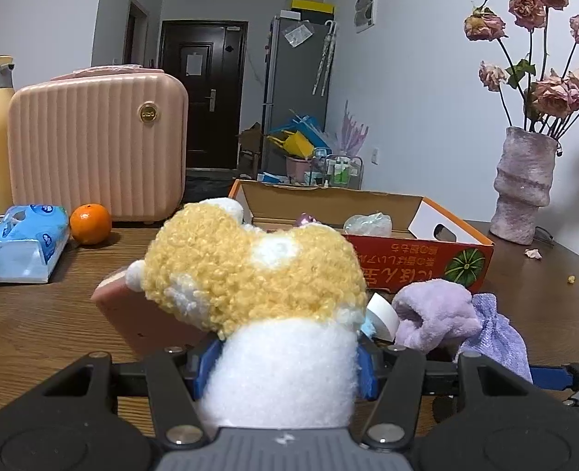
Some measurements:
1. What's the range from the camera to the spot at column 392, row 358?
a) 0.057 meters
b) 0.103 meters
b) 0.103 meters
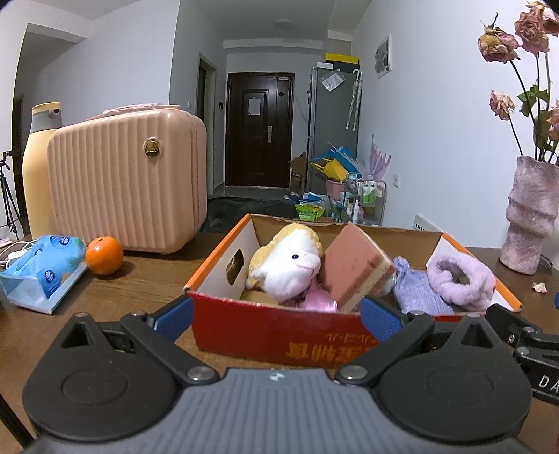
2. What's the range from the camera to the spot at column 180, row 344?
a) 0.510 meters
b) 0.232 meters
b) 0.232 meters
